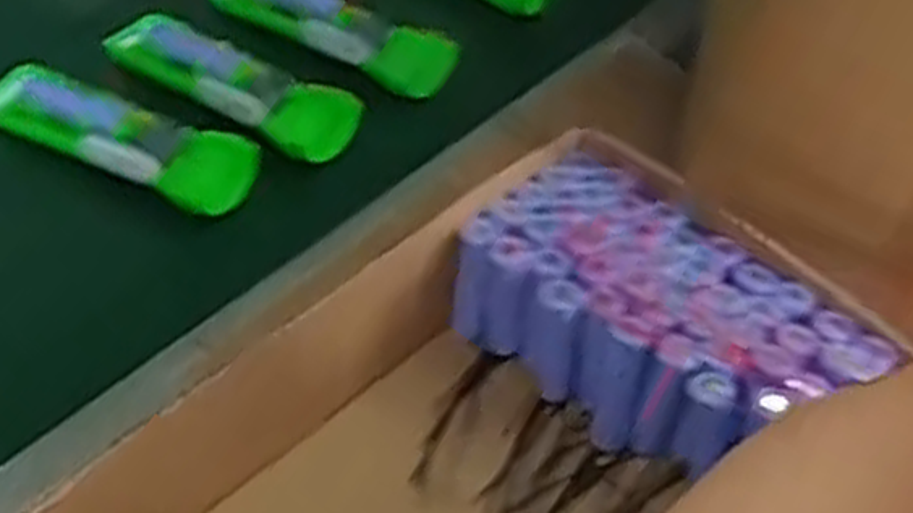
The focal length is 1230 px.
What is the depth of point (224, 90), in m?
0.702
